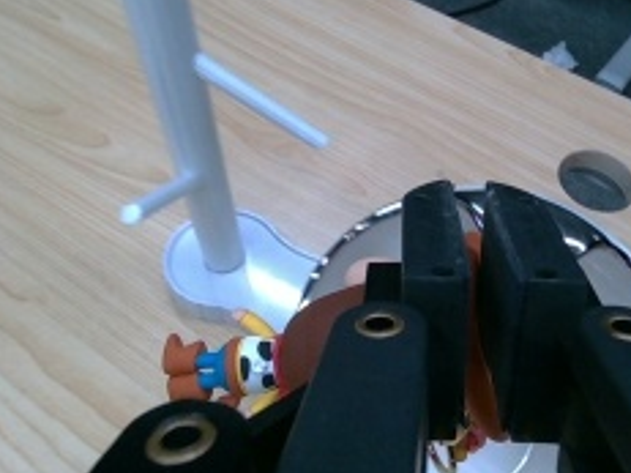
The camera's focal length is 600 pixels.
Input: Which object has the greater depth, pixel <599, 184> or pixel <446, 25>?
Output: That would be pixel <446, 25>.
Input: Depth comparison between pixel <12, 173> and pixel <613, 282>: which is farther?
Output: I'd go with pixel <12, 173>.
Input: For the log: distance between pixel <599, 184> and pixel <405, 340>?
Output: Somewhere around 32.5 centimeters.
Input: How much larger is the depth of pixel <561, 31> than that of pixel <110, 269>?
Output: Around 107.4 centimeters deeper.
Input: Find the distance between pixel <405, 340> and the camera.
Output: The camera is 7.0 centimeters from pixel <405, 340>.
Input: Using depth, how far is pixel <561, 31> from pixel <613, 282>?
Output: They're about 141.0 centimeters apart.
